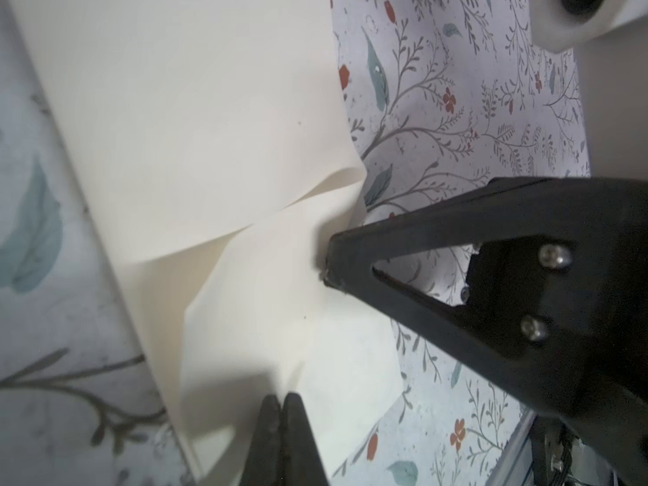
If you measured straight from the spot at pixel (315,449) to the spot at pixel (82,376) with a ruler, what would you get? 0.057 m
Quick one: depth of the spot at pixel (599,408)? 0.092 m
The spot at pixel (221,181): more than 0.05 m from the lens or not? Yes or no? yes
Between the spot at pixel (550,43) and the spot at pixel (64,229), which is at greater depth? the spot at pixel (550,43)
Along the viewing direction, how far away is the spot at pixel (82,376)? 0.061 m
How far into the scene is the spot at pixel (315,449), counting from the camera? 0.072 m
